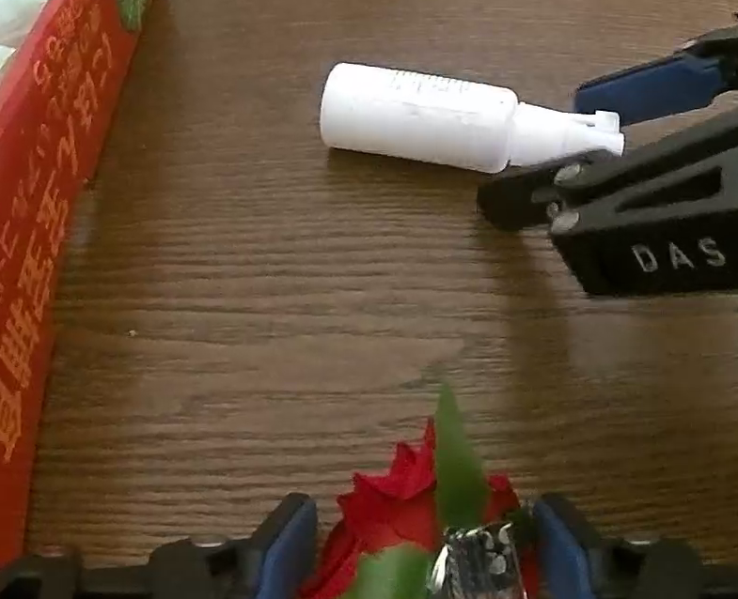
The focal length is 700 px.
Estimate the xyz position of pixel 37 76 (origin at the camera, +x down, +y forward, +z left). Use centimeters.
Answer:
(-6.4, 17.9, 9.6)

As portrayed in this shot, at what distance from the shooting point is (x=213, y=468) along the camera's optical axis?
18.3 centimetres

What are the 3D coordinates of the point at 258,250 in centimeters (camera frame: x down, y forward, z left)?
(-1.6, 22.0, 3.5)

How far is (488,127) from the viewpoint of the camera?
215 millimetres

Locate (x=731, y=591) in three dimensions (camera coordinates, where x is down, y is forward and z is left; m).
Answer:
(0.040, 0.082, -0.050)

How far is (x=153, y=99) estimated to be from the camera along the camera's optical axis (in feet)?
0.858

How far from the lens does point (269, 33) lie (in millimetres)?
280

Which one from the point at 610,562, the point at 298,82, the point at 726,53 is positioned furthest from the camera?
the point at 298,82

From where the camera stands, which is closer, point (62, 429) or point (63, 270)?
point (62, 429)

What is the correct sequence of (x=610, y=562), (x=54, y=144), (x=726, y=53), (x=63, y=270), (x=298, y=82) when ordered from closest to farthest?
1. (x=610, y=562)
2. (x=726, y=53)
3. (x=54, y=144)
4. (x=63, y=270)
5. (x=298, y=82)

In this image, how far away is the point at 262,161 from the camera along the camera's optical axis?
240 mm

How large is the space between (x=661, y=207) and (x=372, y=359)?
0.097m

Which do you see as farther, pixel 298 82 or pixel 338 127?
pixel 298 82

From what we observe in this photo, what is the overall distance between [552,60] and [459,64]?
39 millimetres

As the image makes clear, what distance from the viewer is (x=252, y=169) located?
23.8 cm

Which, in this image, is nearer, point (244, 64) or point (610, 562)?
point (610, 562)

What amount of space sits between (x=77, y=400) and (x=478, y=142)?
0.146 meters

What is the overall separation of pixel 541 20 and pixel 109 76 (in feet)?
0.588

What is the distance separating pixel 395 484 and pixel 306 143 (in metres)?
0.148

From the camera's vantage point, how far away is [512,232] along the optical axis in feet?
0.714

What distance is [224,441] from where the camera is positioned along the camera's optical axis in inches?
7.38

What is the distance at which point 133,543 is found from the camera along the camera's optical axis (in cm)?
17.3

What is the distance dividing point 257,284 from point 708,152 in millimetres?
135
